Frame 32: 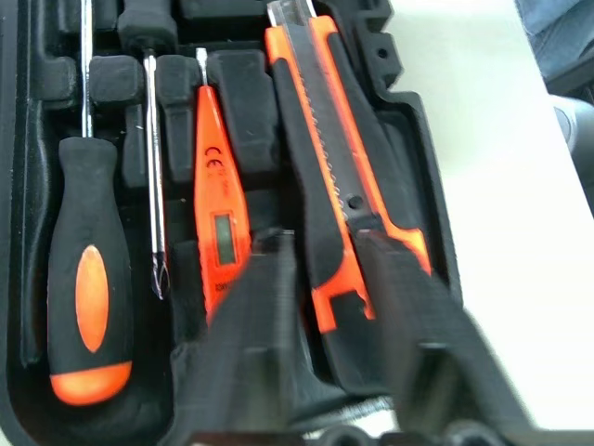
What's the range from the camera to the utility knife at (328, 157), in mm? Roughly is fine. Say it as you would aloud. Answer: One hundred twenty-seven millimetres
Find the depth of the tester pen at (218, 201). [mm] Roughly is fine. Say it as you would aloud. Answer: One hundred twenty-four millimetres
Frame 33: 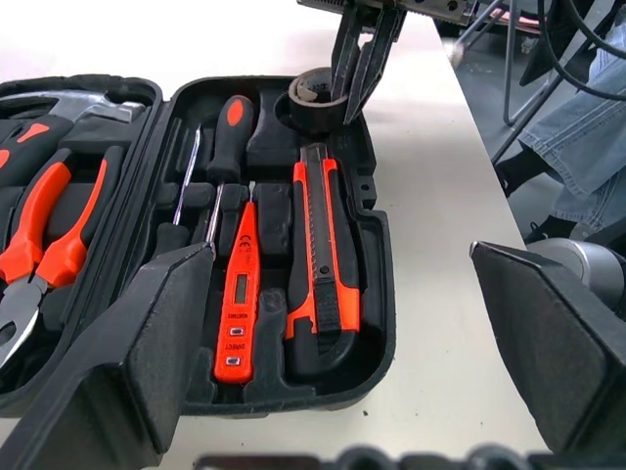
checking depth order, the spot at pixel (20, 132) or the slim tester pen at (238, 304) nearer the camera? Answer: The slim tester pen at (238, 304)
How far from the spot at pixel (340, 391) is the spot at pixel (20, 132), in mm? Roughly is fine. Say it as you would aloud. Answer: Two hundred seventy millimetres
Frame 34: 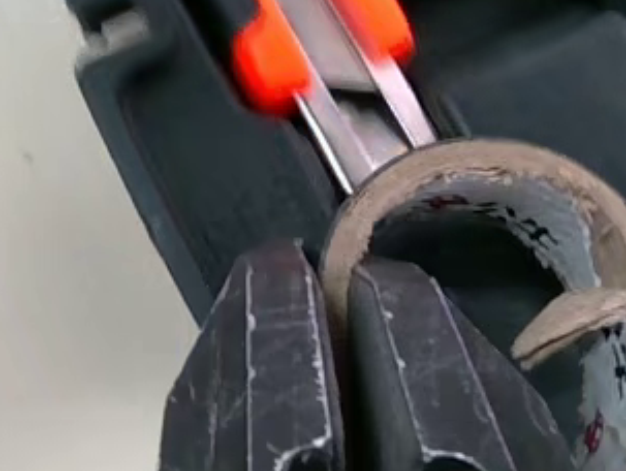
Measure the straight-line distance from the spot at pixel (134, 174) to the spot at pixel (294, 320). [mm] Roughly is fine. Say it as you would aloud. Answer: Fifty millimetres
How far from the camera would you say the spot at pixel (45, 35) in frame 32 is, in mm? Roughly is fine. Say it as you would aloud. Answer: One hundred thirty-six millimetres
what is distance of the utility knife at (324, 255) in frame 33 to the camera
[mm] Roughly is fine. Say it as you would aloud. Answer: Two hundred eleven millimetres
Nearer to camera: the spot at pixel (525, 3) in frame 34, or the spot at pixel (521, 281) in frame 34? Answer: The spot at pixel (521, 281) in frame 34
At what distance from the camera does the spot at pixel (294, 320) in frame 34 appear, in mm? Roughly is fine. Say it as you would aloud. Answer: Seventy-six millimetres
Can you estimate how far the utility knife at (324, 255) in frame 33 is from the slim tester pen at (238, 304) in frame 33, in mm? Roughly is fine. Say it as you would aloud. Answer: Fifty-three millimetres
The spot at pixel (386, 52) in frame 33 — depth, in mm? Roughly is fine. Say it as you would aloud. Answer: Two hundred forty-six millimetres
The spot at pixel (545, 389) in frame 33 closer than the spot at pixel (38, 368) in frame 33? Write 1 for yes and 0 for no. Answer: 1
